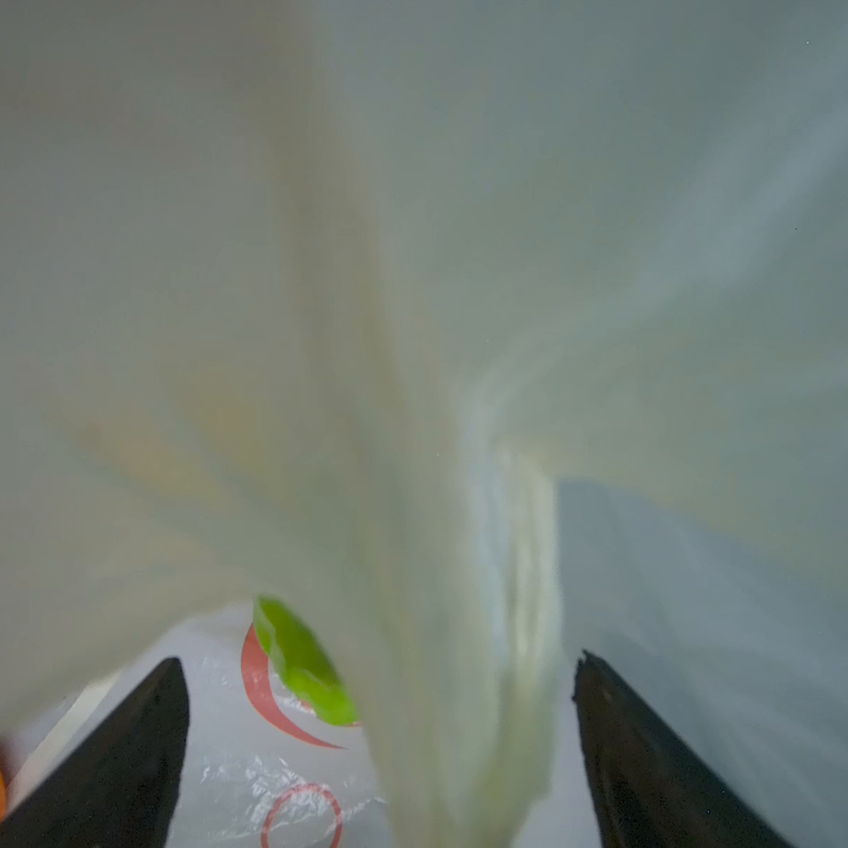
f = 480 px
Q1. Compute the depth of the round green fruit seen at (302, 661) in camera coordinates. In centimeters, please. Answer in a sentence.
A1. Along the camera's viewing axis, the round green fruit seen at (302, 661) is 17.6 cm out.

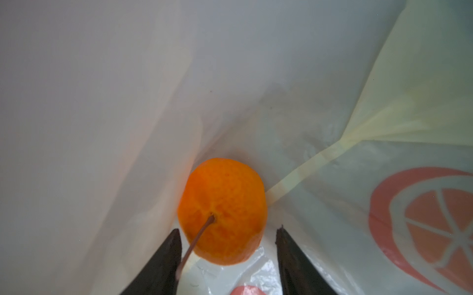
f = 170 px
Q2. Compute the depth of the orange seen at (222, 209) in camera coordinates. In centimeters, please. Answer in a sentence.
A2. Along the camera's viewing axis, the orange seen at (222, 209) is 10.2 cm out.

